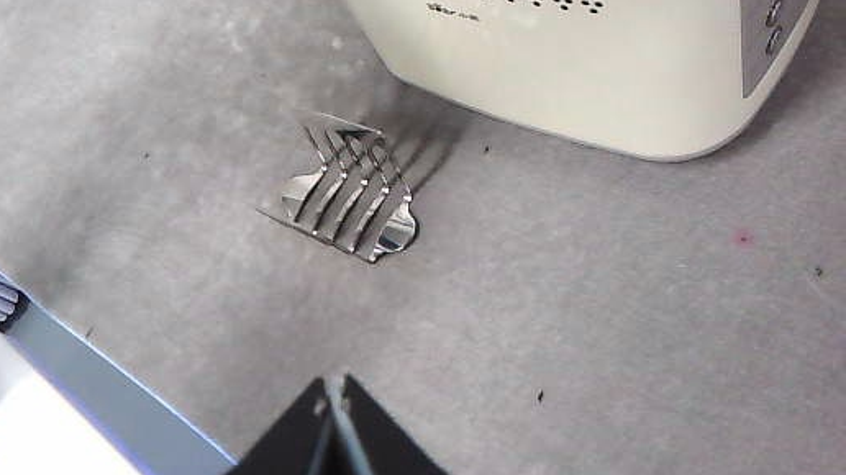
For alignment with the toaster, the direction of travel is right.
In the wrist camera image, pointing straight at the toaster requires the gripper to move up.
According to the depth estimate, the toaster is thirty-one centimetres from the camera.
